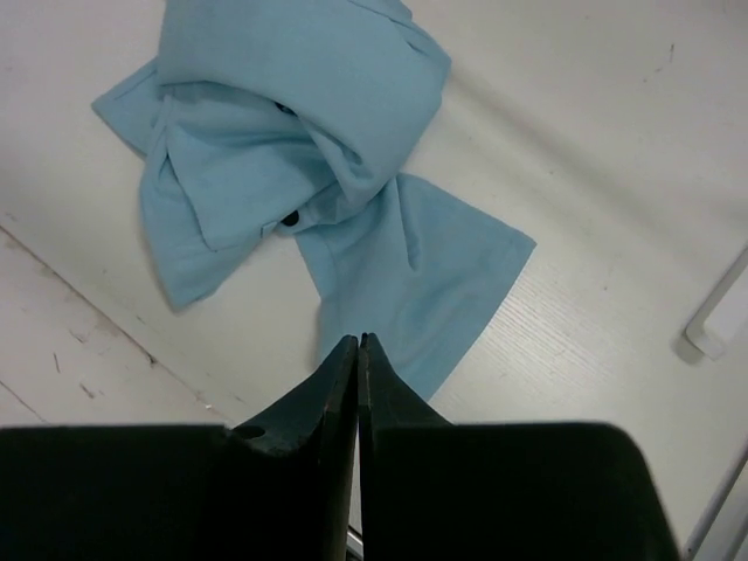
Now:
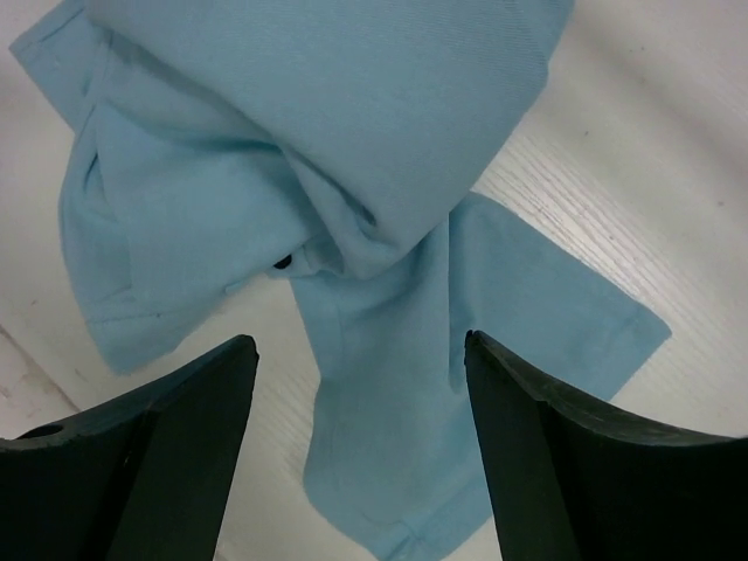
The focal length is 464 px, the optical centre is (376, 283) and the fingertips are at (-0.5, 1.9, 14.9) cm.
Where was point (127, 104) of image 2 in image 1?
[194, 122]
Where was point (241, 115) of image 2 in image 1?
[281, 108]
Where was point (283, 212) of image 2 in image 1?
[298, 177]
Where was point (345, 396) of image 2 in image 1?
[340, 303]
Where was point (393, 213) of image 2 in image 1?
[370, 155]
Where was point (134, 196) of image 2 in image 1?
[200, 178]
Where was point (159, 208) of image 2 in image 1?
[217, 182]
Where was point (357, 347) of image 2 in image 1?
[345, 269]
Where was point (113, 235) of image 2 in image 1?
[181, 209]
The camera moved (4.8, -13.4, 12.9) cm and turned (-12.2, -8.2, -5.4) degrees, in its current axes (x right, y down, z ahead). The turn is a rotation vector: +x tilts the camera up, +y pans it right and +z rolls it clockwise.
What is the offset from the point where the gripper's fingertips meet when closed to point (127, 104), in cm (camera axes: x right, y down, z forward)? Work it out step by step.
In image 1: (194, 122)
Lens distortion: small
Corrected for the turn = (194, 122) rotated by (12.2, 8.2, 5.4) degrees = (274, -4)
Disparity in x = 274 - 127 = 147 px
Pixels from centre = 274 - 376 = -102 px
Depth = (focal length * move right - pixels from centre * move ahead) / disparity = (464 * 4.8 - (-102) * 12.9) / 147 = (2227.2 - (-1315.8)) / 147 = 3543 / 147 = 24.1 cm
Right of the camera ~ -13.1 cm
Down from the camera ~ -9.4 cm
Offset = (right, down, depth) - fingertips = (-13.1, -9.4, 24.1) - (-0.5, 1.9, 14.9) = (-12.6, -11.3, 9.2) cm
Between the fingers? no
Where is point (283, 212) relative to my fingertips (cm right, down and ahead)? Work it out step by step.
In image 1: (298, 177)
Lens distortion: small
Corrected for the turn = (298, 177) rotated by (12.2, 8.2, 5.4) degrees = (378, 64)
Disparity in y = 64 - 212 = -148 px
Pixels from centre = 64 - 283 = -219 px
Depth = (focal length * move down - pixels from centre * move ahead) / disparity = (464 * (-13.4) - (-219) * 12.9) / (-148) = (-6217.6 - (-2825.1)) / (-148) = -3392.5 / (-148) = 22.9 cm
Right of the camera = (x - centre x) * depth / focal length = (283 - 376) * 22.9 / 464 = -4.6 cm
Down from the camera = (y - centre y) * depth / focal length = (212 - 283) * 22.9 / 464 = -3.5 cm
Offset = (right, down, depth) - fingertips = (-4.6, -3.5, 22.9) - (-0.5, 1.9, 14.9) = (-4.1, -5.4, 8.0) cm
Between the fingers? no
